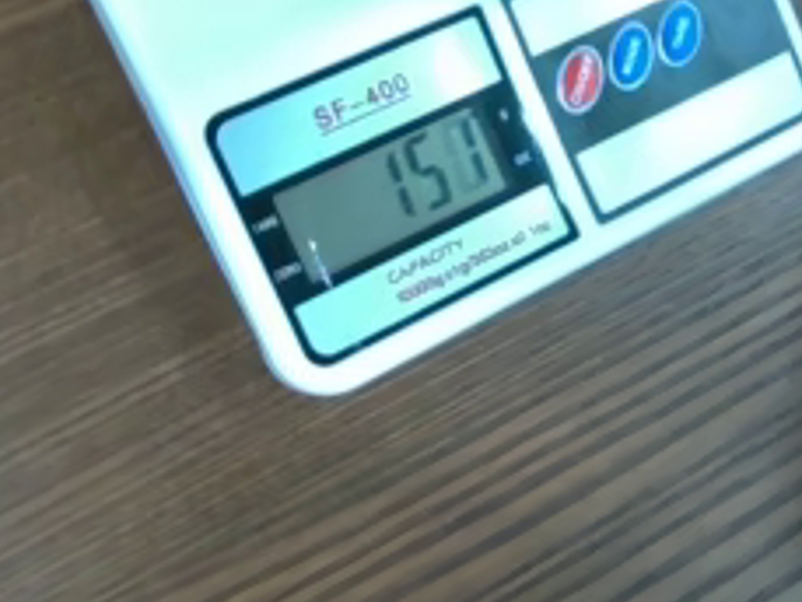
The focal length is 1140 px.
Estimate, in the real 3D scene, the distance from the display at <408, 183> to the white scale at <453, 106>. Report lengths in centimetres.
2.0 centimetres
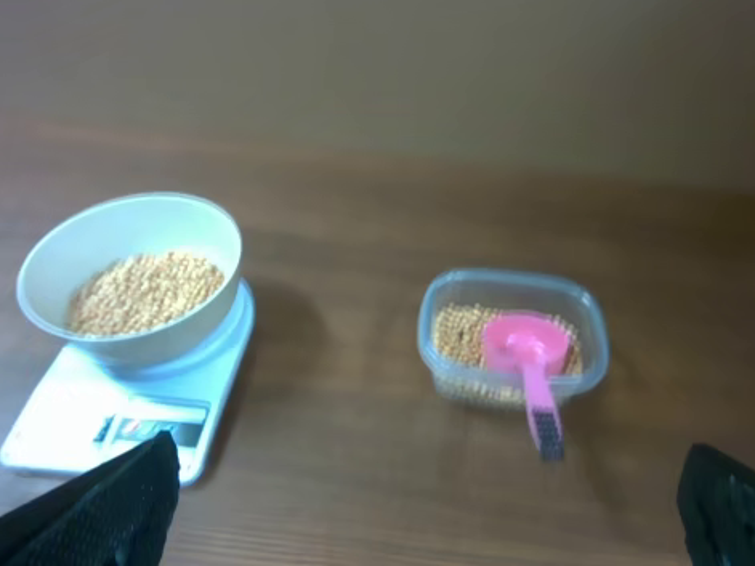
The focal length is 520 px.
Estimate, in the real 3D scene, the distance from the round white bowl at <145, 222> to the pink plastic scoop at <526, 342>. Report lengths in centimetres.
37.3 centimetres
